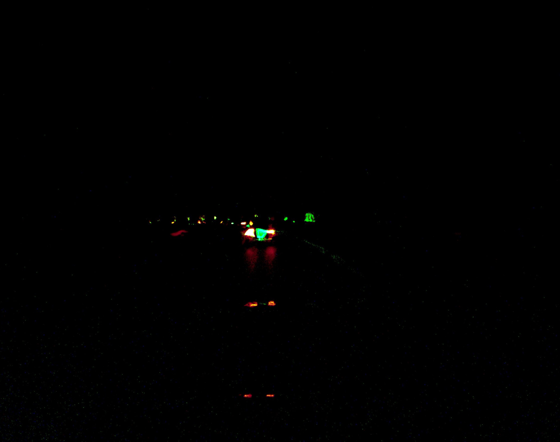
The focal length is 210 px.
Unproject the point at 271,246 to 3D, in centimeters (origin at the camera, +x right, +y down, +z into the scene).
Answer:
(-74, 152, 1224)

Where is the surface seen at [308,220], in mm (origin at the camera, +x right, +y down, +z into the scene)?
(3279, 106, 28150)

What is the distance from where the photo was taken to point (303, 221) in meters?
28.1

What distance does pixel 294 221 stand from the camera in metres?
31.1

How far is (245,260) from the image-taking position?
819cm

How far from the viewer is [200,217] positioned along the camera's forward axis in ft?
238

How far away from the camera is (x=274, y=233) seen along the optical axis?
1241 cm

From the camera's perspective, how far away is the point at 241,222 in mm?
55940

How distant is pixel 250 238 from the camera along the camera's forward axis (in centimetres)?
1224

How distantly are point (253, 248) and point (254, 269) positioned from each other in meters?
4.87

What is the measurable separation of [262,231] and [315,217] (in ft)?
55.0

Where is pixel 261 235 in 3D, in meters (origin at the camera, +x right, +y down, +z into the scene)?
(-1.32, 0.95, 12.33)

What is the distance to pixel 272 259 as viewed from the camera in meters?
8.16

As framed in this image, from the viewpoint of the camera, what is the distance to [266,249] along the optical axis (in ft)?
36.7
